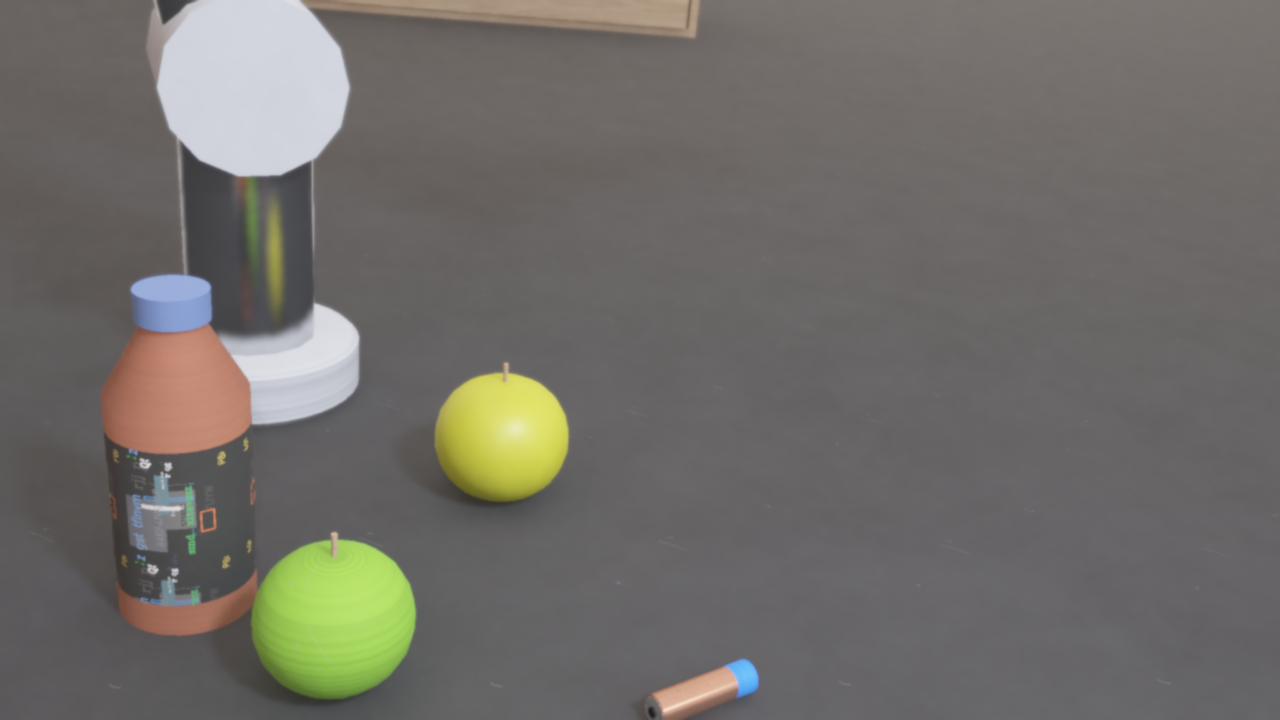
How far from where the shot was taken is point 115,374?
50.1 cm

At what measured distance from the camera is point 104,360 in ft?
2.532

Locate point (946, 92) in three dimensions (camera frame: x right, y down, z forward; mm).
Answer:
(474, -414, 1916)

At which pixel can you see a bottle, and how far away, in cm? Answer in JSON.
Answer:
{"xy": [180, 466], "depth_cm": 50.1}

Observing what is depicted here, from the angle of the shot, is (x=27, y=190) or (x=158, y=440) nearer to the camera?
(x=158, y=440)

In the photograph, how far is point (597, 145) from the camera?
139.6cm

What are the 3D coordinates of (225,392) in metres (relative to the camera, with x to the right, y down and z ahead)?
(-0.169, 0.013, 0.506)

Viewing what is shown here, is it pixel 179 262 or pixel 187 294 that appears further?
pixel 179 262

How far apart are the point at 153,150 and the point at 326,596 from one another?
865 mm

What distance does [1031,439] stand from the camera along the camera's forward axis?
79.4 cm

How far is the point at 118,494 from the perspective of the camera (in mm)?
511

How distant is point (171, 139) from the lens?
1251mm

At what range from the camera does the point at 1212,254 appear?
1.227 meters

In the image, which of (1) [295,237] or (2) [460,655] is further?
(1) [295,237]

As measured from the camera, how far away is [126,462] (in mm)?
502

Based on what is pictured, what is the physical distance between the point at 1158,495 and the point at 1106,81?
1.616m

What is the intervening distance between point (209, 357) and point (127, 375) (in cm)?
3.2

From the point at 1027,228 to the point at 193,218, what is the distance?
852mm
